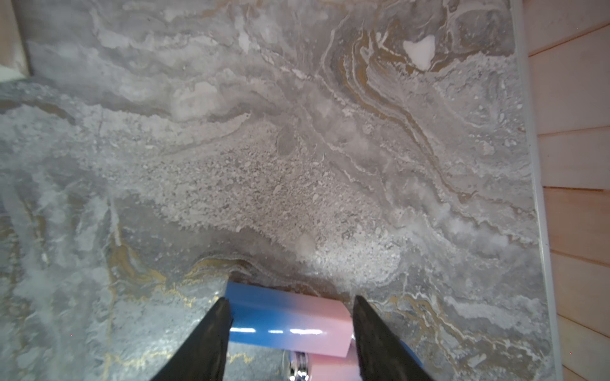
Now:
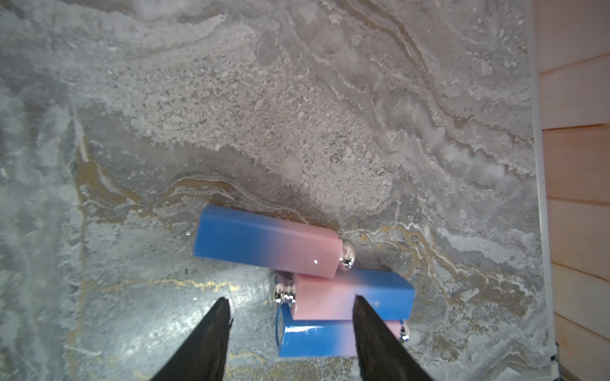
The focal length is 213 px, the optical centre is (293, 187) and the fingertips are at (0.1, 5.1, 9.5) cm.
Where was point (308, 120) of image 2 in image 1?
[322, 202]
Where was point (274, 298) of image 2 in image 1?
[288, 374]
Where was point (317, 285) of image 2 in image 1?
[331, 365]
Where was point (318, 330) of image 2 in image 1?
out of view
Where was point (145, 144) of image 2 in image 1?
[173, 228]
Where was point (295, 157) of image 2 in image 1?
[309, 235]
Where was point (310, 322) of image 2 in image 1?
out of view
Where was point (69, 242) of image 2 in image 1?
[98, 319]
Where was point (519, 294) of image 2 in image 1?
[527, 358]
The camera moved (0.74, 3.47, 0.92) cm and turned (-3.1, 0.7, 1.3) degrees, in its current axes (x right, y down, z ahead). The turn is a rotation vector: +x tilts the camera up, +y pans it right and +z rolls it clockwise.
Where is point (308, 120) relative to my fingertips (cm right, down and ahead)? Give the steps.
Match in image 1: (322, 202)
Lens distortion: small, but non-square pixels can throw off triangulation
Depth by eye ≈ 11.6 cm
Right of the camera ≈ 0.9 cm
Down from the camera ≈ -3.4 cm
Offset = (right, down, depth) - fingertips = (0.9, -3.4, 11.6) - (0.1, 5.1, 9.5) = (0.8, -8.5, 2.1) cm
Between the fingers? no
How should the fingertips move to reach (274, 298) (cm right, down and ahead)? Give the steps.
Match in image 1: (288, 374)
Lens distortion: small, but non-square pixels can throw off triangulation
Depth by eye ≈ 11.0 cm
Right of the camera ≈ -0.9 cm
Down from the camera ≈ 5.3 cm
Offset = (right, down, depth) - fingertips = (-0.9, 5.3, 11.0) - (0.1, 5.1, 9.5) = (-1.0, 0.2, 1.5) cm
Between the fingers? maybe
